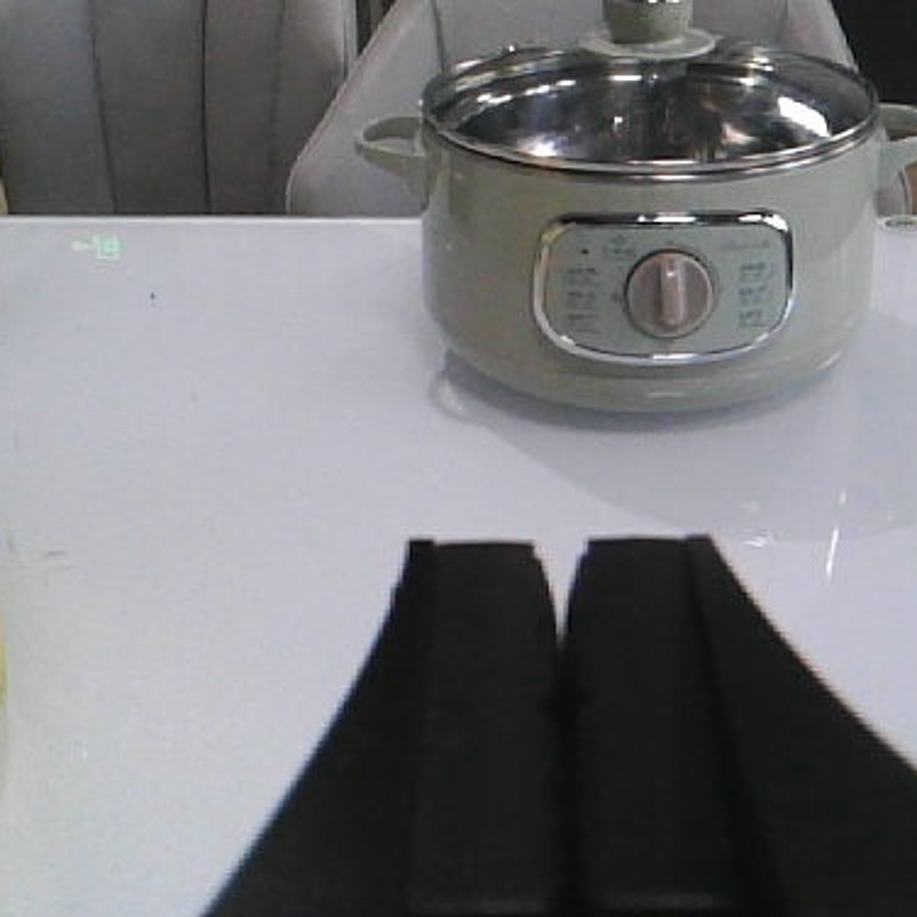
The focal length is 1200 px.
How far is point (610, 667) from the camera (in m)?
0.100
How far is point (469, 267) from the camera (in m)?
0.587
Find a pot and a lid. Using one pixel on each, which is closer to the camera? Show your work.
Pot: pixel (649, 223), depth ≈ 53.5 cm
Lid: pixel (818, 118), depth ≈ 59.0 cm
Comparison: 53.5 < 59.0
Answer: pot
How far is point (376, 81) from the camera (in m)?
0.968
